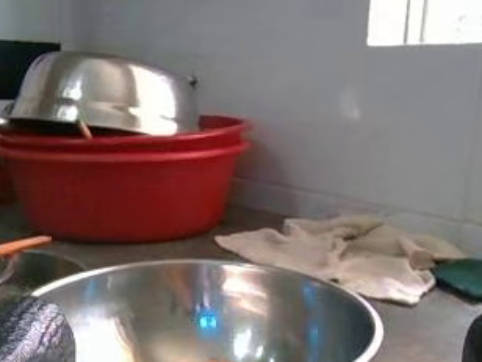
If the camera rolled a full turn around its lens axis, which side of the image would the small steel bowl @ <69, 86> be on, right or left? Left.
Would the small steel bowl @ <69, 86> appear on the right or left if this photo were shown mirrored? Right.
